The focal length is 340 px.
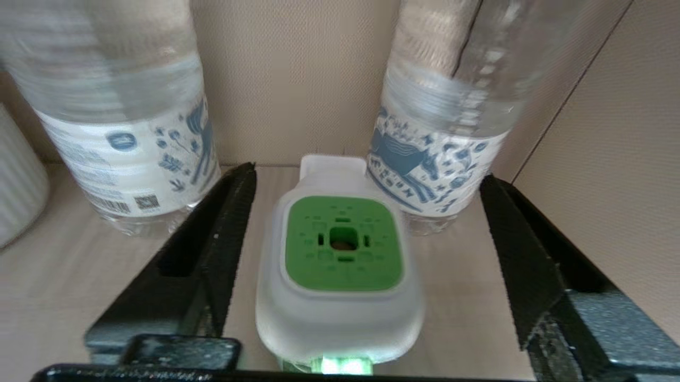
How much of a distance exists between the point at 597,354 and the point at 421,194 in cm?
12.7

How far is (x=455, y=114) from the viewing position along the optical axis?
15.3 centimetres

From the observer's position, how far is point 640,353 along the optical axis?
0.200ft

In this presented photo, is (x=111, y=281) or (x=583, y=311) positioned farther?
(x=111, y=281)

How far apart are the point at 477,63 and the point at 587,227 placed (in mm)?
99

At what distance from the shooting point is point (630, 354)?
6.1 centimetres

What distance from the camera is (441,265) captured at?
0.20 meters

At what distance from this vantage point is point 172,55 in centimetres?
13.9

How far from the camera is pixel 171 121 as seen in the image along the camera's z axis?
15.1 centimetres

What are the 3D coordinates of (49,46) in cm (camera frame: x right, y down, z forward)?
(-10.2, -5.1, 11.9)

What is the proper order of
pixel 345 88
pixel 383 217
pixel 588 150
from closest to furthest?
pixel 383 217
pixel 588 150
pixel 345 88

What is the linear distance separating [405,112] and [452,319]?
0.11 metres

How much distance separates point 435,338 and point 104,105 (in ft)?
0.58

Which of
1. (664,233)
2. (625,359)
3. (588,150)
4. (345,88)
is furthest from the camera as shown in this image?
(345,88)

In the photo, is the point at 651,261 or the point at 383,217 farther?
the point at 651,261

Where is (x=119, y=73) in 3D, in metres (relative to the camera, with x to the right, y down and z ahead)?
(-0.083, -0.045, 0.128)

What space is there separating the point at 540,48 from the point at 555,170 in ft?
0.25

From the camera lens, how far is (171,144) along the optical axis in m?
0.16

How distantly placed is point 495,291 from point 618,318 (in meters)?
0.13

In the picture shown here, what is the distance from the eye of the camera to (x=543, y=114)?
194 millimetres

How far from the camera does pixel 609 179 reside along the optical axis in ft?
0.51

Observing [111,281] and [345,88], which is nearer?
[111,281]

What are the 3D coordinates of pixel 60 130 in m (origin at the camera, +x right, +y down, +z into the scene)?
(-0.117, -0.026, 0.142)
